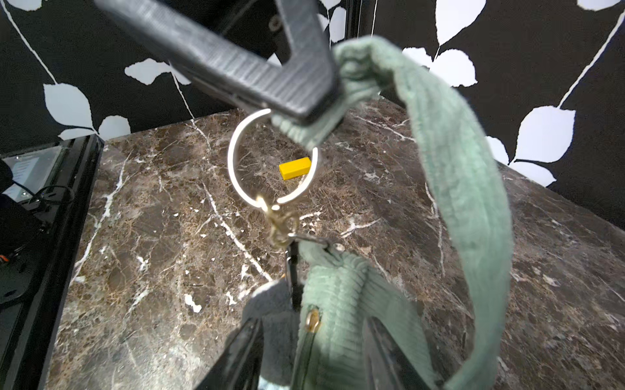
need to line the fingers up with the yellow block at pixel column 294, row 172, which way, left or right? left
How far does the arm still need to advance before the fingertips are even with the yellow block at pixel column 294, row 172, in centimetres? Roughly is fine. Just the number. 31
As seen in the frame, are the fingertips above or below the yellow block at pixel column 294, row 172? below
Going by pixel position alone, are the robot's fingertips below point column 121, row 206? yes
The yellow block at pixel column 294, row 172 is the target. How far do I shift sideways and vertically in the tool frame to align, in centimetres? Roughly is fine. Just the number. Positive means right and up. [-3, -5]
